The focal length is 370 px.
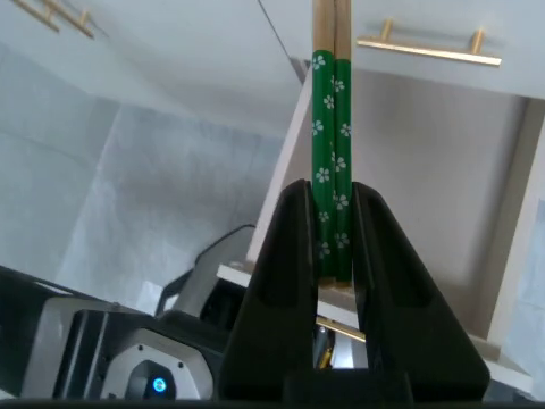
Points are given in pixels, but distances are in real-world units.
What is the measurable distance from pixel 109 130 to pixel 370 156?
98.7cm

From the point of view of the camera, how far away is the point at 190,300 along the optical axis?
0.89 meters

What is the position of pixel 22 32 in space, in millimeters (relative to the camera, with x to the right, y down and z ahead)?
(-502, -347, 779)

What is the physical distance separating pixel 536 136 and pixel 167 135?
1.08 meters

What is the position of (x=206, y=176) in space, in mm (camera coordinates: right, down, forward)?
(-209, -89, 1202)

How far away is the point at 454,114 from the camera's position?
2.045ft

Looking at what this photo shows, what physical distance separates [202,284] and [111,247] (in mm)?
577

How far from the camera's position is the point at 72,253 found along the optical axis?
54.48 inches

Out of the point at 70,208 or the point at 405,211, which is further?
the point at 70,208

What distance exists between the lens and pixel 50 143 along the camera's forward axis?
1154mm

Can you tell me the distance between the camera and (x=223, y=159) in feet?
3.88

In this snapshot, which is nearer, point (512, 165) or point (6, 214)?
point (512, 165)

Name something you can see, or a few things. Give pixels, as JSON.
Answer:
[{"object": "chopsticks", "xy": [329, 170]}]

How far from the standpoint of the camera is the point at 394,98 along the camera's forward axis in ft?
2.18

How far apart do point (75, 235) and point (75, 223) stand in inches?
2.89

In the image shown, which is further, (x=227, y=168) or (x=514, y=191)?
(x=227, y=168)

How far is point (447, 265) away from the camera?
0.59 meters

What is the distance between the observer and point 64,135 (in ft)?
3.86
